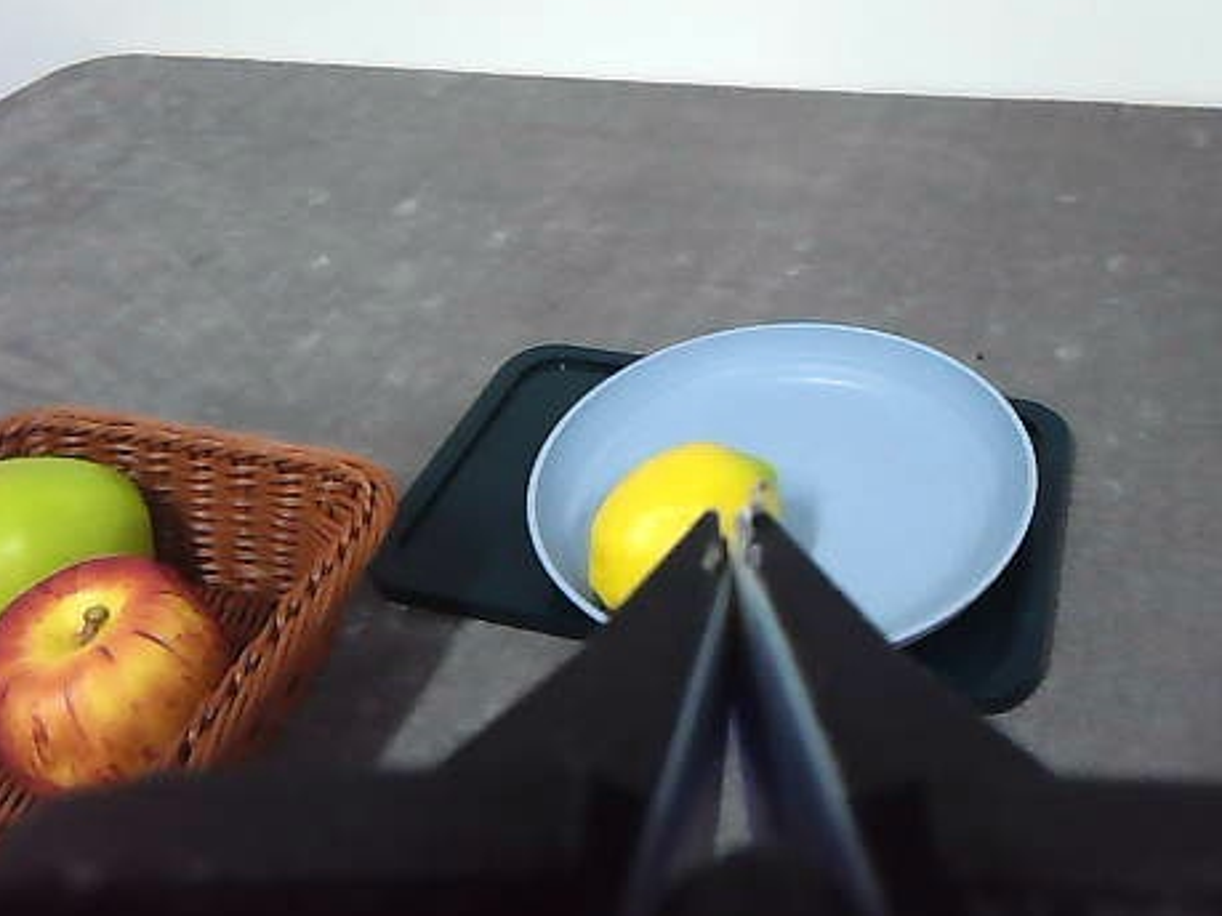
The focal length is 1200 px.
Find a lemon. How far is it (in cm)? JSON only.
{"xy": [688, 480], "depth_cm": 42.2}
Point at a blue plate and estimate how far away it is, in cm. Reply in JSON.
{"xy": [901, 454], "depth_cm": 50.0}
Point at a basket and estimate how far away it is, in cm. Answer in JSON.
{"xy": [272, 525], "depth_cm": 45.8}
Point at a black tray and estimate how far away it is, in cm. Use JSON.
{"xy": [456, 552], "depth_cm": 48.2}
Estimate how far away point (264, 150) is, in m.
0.819
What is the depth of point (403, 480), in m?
0.528
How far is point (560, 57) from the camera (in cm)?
87.7
